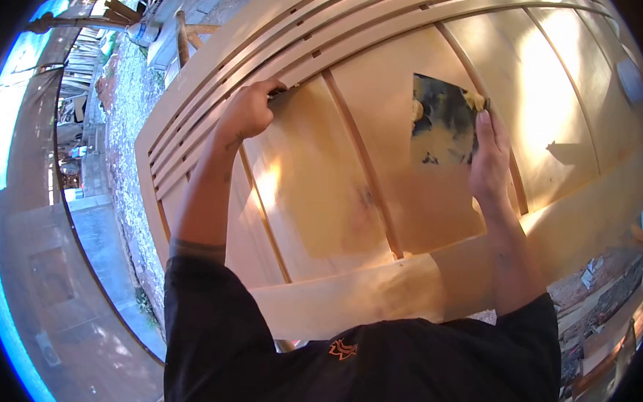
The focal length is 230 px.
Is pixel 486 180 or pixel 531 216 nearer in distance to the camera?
pixel 486 180

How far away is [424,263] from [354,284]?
123 millimetres

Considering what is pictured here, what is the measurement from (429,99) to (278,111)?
0.263m

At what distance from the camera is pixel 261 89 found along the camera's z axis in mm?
279

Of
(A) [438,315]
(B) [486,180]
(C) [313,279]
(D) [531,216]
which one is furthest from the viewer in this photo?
(C) [313,279]

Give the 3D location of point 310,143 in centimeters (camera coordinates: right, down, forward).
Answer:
(-1.8, -9.5, 36.7)

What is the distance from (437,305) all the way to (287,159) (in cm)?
35.3

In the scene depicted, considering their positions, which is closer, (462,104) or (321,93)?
(462,104)

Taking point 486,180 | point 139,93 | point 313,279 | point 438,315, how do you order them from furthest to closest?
point 139,93 → point 313,279 → point 438,315 → point 486,180

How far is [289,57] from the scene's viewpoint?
36.0 cm

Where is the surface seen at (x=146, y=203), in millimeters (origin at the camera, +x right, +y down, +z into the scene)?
(-648, 7, 649)

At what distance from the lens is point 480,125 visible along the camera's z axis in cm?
20.3

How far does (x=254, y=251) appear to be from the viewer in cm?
45.0

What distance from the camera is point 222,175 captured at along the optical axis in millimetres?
256

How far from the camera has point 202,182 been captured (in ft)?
0.786

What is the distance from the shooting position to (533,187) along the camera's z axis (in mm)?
224

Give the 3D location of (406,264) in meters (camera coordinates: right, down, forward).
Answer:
(0.129, 0.095, 0.315)

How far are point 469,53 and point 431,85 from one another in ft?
0.454

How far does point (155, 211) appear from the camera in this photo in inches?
24.45

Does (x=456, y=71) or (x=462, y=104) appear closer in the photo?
(x=462, y=104)

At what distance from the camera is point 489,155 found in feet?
0.629

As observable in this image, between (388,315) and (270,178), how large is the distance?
1.060 feet

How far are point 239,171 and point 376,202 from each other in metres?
0.281
